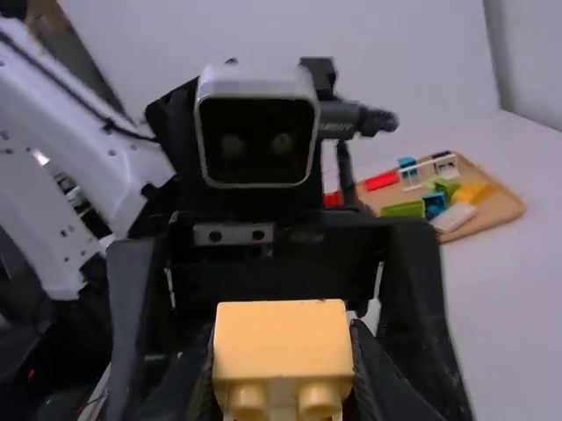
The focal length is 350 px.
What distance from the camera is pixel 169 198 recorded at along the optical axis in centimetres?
25.5

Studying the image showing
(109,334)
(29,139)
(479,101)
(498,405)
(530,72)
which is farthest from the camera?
(479,101)

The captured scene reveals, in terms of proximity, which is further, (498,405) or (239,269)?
(498,405)

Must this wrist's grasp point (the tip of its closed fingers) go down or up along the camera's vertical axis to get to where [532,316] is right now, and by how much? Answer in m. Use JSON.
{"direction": "down", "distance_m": 0.067}

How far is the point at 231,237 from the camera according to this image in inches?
6.15

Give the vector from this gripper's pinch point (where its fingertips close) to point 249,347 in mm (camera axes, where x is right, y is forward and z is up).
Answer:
(-8, -16, 4)

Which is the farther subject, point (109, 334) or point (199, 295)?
point (109, 334)

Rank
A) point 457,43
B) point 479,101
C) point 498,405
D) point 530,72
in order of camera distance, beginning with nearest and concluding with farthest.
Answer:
1. point 498,405
2. point 530,72
3. point 457,43
4. point 479,101

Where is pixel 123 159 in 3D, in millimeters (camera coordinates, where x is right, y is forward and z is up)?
(-117, 252, 41)

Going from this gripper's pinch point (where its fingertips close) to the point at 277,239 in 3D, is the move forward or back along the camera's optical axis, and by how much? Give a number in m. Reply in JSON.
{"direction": "forward", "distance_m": 0.058}

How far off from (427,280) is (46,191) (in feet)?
1.186

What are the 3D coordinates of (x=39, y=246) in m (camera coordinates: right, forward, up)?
(-0.243, 0.343, -0.033)

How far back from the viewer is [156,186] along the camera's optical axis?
0.254m

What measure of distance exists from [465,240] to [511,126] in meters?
0.362

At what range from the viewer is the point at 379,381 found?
7.0 centimetres

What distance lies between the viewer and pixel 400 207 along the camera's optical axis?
1.729 feet

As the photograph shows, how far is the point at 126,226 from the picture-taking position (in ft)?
0.847

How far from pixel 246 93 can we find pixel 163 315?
0.092 m

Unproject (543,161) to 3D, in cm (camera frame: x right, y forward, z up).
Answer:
(41.7, 54.3, 8.4)

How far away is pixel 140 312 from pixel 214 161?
2.28 inches

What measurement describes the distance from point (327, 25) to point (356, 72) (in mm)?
113

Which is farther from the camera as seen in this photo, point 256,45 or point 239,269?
point 256,45

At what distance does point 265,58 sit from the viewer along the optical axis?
73.0 cm

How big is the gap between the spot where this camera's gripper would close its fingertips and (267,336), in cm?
1.6

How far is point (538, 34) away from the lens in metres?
0.589

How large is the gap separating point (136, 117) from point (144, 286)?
776 millimetres

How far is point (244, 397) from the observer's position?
0.075 metres
